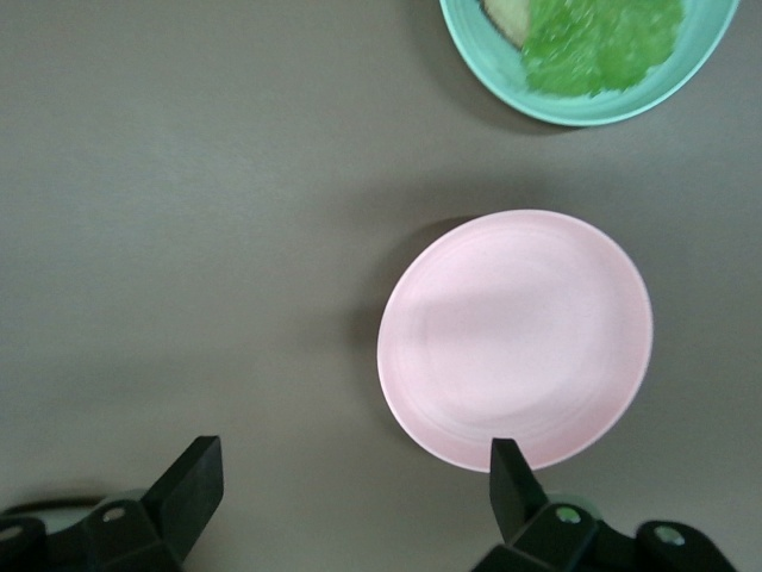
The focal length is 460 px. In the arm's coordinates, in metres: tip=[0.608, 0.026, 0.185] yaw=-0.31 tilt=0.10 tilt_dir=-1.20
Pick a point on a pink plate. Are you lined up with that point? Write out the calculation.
Pink plate: at (517, 333)
Where the gripper would land: (355, 333)
Error right in the image ≈ 0.124 m
Error up in the image ≈ -0.004 m
Image right, in the arm's axes = (cos(yaw), sin(yaw)) = (cos(-0.31), sin(-0.31)) = (0.952, -0.305)
Image up, in the arm's axes = (-sin(yaw), cos(yaw)) = (0.305, 0.952)
Move = error right * image right + error up * image up = 0.124 * (0.952, -0.305) + (-0.004) * (0.305, 0.952) = (0.117, -0.042) m
Goal = tip + move = (0.608, 0.026) + (0.117, -0.042) = (0.725, -0.016) m
Length of the move = sqrt(0.117^2 + (-0.042)^2) = 0.124 m
Lined up (within 0.02 m)? 0.124 >= 0.02, so no
